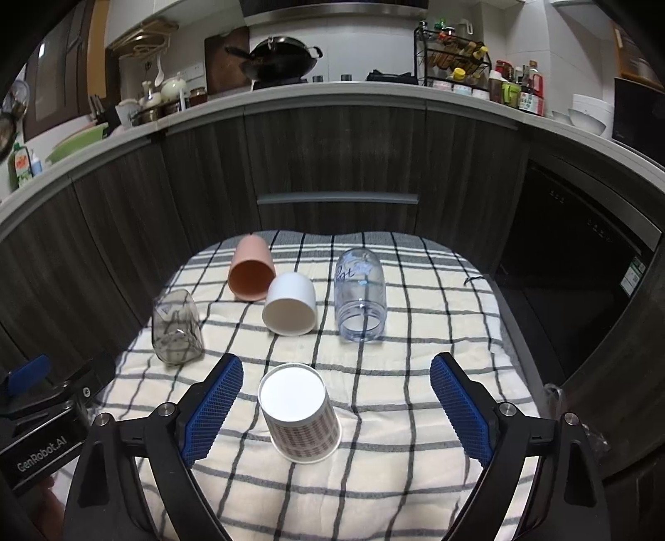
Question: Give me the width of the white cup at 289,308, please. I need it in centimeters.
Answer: Approximately 6.1 cm

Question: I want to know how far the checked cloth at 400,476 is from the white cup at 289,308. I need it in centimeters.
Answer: Approximately 22.4 cm

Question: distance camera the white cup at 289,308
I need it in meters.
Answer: Approximately 0.303 m

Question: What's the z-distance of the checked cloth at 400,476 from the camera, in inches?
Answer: Approximately 7.4 in

